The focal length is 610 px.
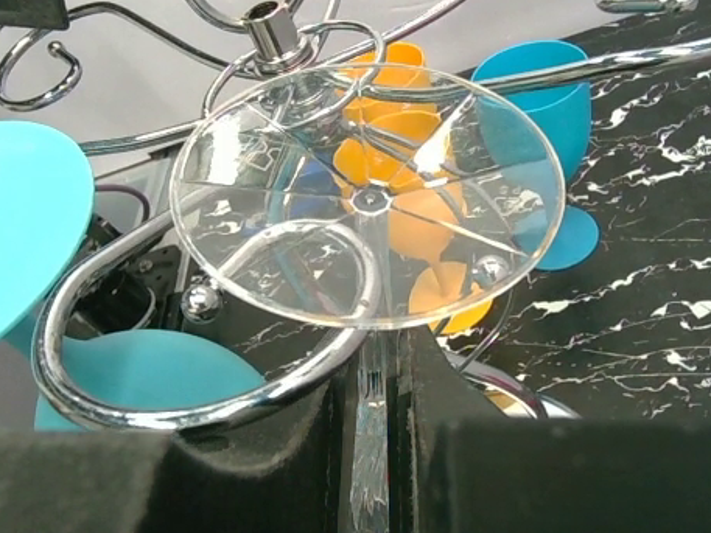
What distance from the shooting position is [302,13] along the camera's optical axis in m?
0.72

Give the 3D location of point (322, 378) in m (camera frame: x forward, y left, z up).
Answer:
(0.100, 0.005, -0.018)

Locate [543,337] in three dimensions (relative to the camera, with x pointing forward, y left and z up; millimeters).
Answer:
(460, -145, -55)

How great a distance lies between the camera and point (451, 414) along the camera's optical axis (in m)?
0.08

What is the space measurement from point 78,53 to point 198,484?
835 millimetres

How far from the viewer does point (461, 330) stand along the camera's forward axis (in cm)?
49.4

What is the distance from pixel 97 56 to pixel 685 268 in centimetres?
69.5

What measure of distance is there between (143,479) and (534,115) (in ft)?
1.27

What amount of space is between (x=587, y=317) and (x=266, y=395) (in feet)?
1.35

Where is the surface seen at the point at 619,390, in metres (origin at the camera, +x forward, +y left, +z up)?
(0.410, -0.183, -0.086)

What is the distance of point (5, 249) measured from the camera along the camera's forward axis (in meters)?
0.13

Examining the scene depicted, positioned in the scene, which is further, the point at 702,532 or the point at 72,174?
the point at 72,174

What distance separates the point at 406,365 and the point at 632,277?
41.4 centimetres

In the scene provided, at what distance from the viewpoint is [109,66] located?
771 millimetres

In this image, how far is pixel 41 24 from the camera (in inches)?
7.11

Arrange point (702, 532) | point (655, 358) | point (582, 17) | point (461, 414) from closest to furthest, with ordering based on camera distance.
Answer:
point (702, 532)
point (461, 414)
point (655, 358)
point (582, 17)

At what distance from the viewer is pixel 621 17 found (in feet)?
2.31

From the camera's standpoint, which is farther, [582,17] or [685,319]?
[582,17]

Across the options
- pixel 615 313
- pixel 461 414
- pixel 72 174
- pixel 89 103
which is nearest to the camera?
pixel 461 414

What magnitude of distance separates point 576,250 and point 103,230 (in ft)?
1.36

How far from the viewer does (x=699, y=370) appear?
39.7 cm

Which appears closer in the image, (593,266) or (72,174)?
(72,174)

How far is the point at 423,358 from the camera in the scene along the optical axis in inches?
4.30
